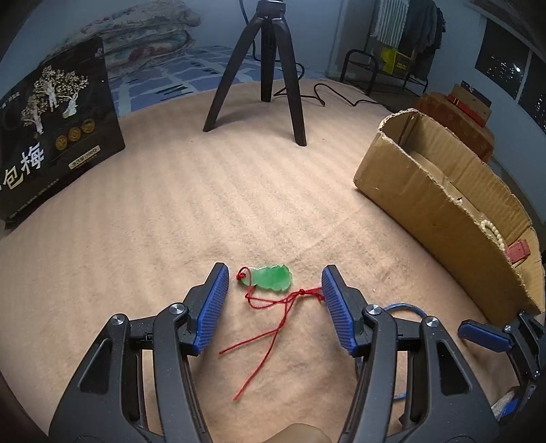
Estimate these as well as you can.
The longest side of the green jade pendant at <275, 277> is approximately 25 mm.
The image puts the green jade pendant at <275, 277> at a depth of 128 mm.
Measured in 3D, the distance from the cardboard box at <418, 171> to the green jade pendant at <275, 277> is 121 mm.
